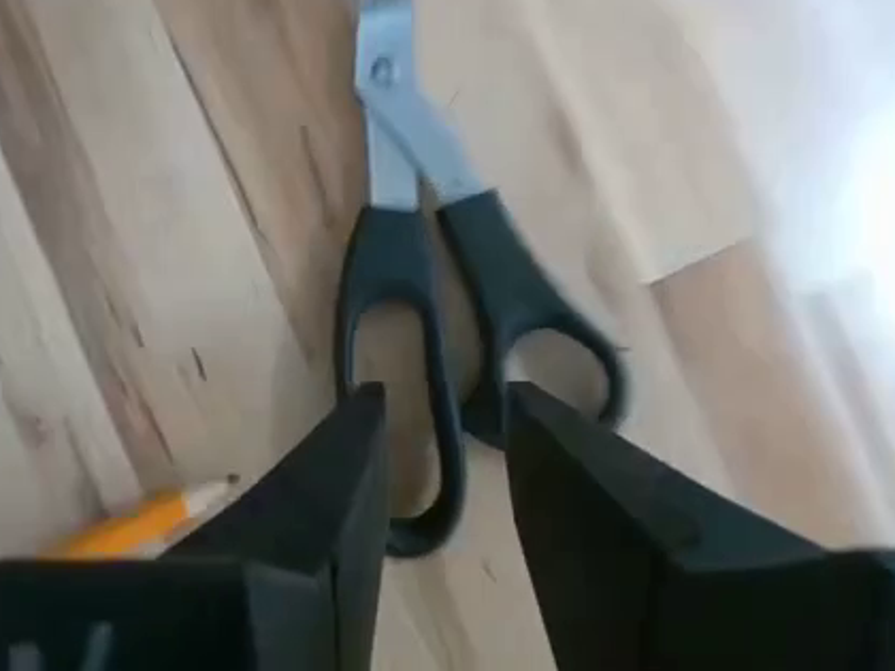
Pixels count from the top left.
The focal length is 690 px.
If the two objects switched spots, which would shift right in the camera's view, the pencil at column 124, row 535 or the scissors at column 521, row 307?
Answer: the pencil
When the wrist drifts right in the image from above the scissors at column 521, row 307, is it going away from or toward the pencil at column 124, row 535?
Answer: away from
If the photo is rotated 90 degrees clockwise, which ends up farther left: the pencil at column 124, row 535 or the scissors at column 521, row 307?
Answer: the pencil
